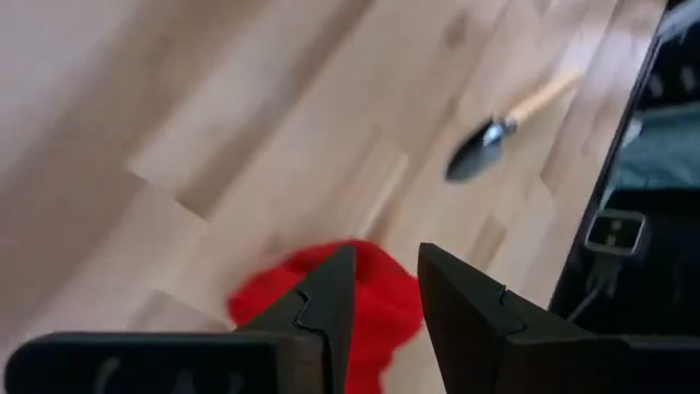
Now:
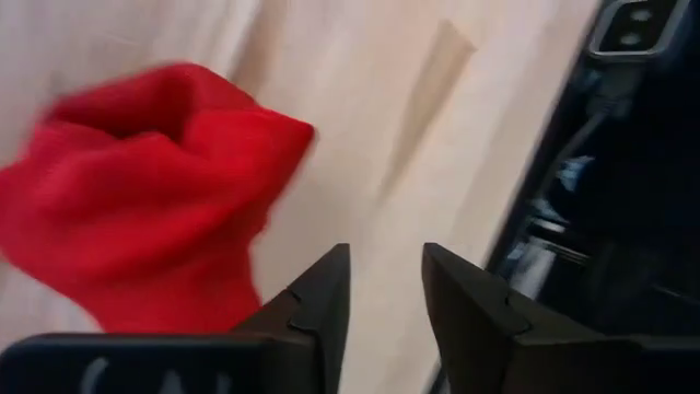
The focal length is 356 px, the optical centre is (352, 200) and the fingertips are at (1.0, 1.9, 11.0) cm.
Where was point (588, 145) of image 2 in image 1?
[586, 313]
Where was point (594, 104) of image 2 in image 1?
[590, 282]
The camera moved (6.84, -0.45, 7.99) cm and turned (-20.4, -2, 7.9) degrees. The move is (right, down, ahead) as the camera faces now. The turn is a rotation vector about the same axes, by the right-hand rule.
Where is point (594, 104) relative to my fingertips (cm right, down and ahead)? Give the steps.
Match in image 1: (590, 282)
Lens distortion: small, but there's too little parallax to triangulate reliably
Depth: about 27.1 cm
Right of the camera: about 18.7 cm
Down from the camera: about -7.4 cm
Offset = (right, down, depth) - fingertips = (18.7, -7.4, 27.1) - (1.0, 1.9, 11.0) = (17.7, -9.3, 16.1) cm
Between the fingers? no
